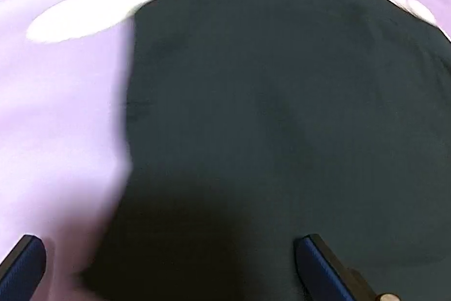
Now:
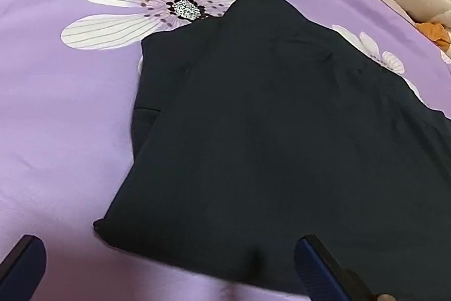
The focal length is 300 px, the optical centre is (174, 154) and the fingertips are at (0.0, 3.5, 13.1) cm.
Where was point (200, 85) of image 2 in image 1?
[207, 55]
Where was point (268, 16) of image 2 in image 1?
out of view
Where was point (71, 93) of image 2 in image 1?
[44, 97]
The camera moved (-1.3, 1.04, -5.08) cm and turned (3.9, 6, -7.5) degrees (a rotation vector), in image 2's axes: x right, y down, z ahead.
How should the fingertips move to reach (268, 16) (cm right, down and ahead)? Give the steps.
Same point in image 1: out of view, so can't triangulate
Estimated depth: about 28.9 cm
Right of the camera: about 10.2 cm
Down from the camera: about -15.0 cm
From the fingertips = (right, down, depth) - fingertips = (10.2, -15.0, 28.9) - (0.0, 3.5, 13.1) = (10.2, -18.5, 15.8) cm
Would closing now pinch that exact spot? no
